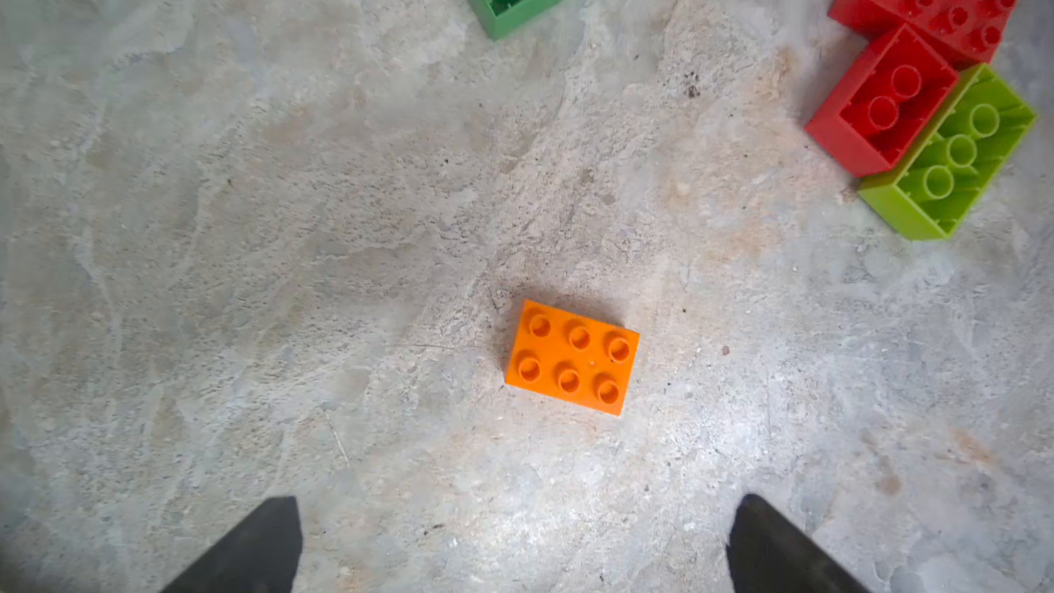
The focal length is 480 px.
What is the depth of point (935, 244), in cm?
21.6
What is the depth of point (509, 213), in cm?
20.2
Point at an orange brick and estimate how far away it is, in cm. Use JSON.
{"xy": [571, 356], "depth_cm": 18.4}
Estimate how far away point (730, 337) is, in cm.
20.7
